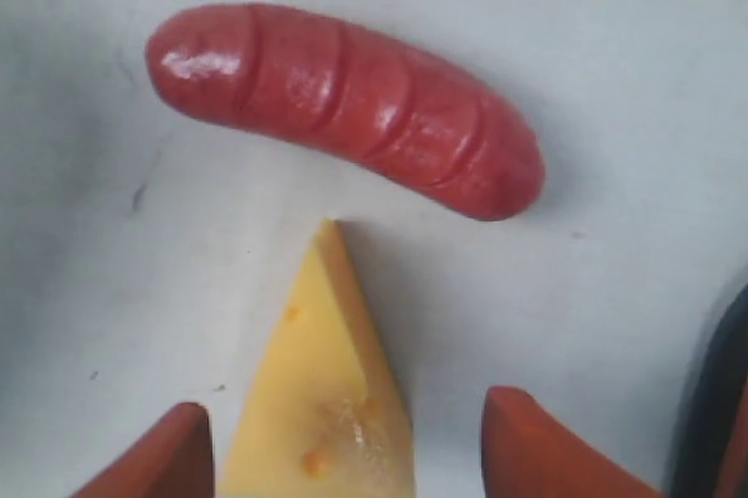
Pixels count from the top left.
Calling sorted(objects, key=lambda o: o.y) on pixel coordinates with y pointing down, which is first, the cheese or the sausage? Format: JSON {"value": "the sausage"}
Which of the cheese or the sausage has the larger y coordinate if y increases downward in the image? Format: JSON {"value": "the cheese"}
